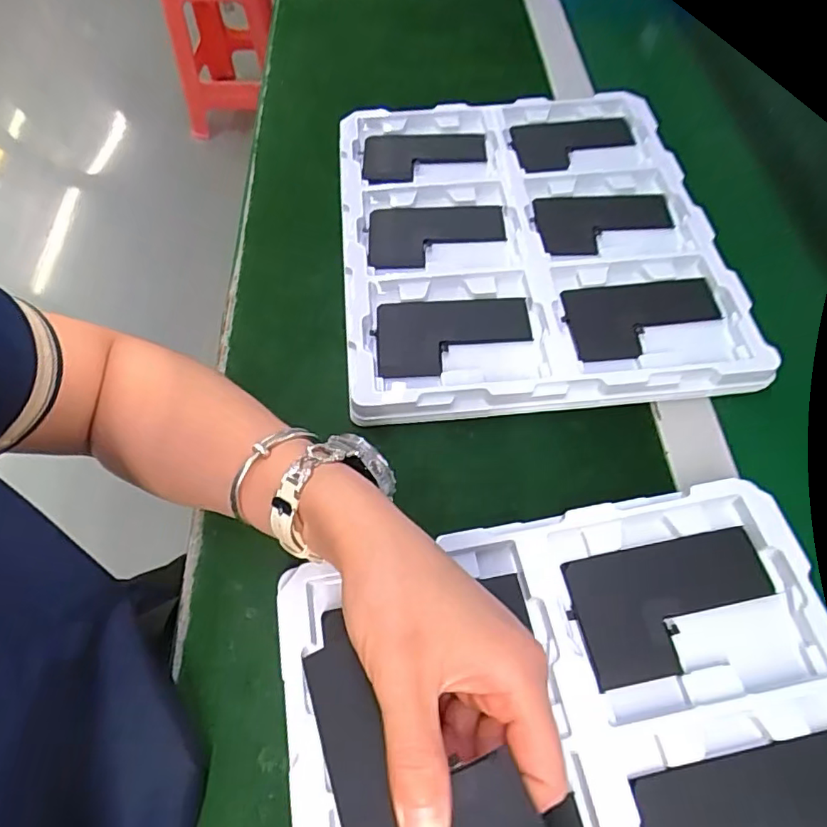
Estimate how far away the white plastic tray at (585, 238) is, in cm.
43.8
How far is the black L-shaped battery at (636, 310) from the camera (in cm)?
39.4
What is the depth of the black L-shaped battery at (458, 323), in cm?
39.0
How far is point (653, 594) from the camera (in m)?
0.294
